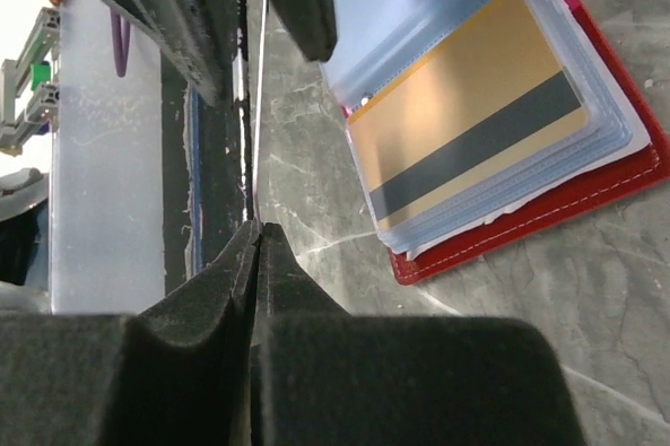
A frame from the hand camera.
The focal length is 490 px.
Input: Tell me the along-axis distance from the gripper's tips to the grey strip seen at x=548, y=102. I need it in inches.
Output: around 1.1 inches
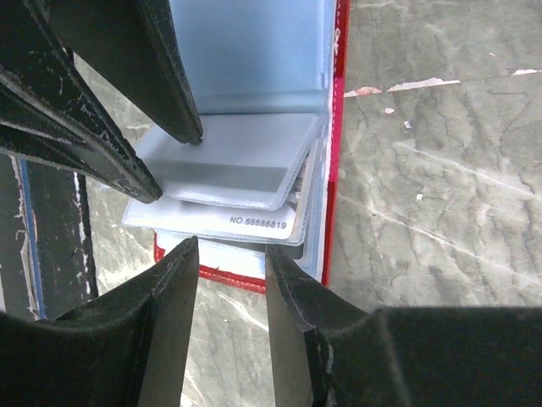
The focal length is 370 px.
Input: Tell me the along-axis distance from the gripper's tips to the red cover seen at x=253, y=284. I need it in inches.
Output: around 0.3 inches
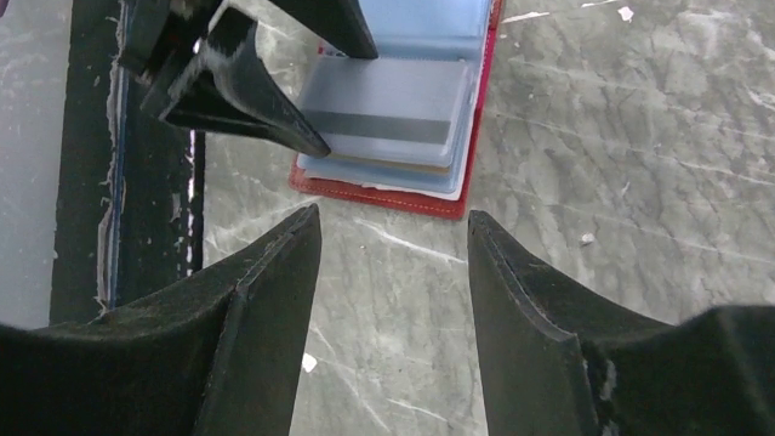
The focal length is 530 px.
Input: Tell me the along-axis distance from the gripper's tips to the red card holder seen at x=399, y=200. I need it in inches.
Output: around 3.1 inches
